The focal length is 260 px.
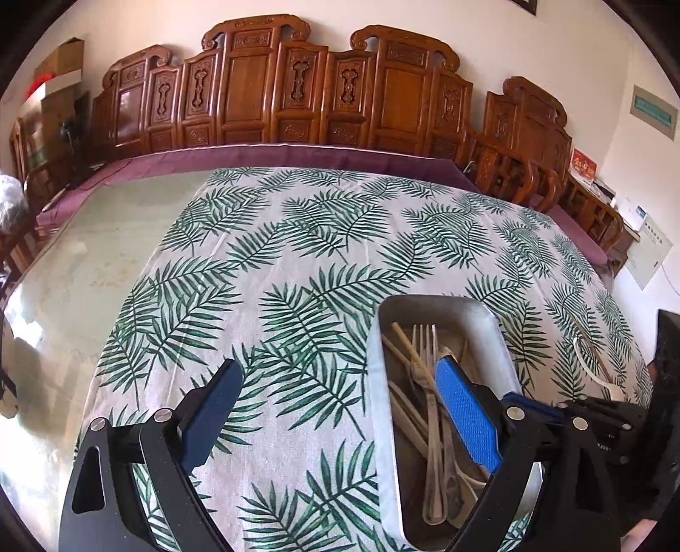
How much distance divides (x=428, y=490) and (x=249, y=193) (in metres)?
0.494

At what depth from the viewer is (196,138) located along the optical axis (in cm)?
95.8

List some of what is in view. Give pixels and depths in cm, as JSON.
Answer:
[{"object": "chopstick", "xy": [411, 346], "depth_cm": 21.7}]

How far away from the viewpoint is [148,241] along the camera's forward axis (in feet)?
1.052

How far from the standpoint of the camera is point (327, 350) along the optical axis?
0.242 metres

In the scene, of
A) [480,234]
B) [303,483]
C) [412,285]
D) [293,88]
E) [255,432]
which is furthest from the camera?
[293,88]

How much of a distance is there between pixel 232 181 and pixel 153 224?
0.186 metres

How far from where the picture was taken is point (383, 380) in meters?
0.169

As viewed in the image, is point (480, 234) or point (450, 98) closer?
point (480, 234)

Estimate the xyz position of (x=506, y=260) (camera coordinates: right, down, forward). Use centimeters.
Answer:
(29.0, -5.0, 38.7)

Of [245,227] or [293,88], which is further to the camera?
[293,88]

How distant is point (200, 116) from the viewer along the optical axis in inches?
35.45

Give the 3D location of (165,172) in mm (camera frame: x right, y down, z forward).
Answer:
(-657, -442, 755)

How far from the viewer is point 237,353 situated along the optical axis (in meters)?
0.226

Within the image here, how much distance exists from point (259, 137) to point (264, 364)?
44.12 inches

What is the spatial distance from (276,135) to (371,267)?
99.9 centimetres

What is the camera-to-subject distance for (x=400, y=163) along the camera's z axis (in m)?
0.935

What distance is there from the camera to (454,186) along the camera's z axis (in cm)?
85.9
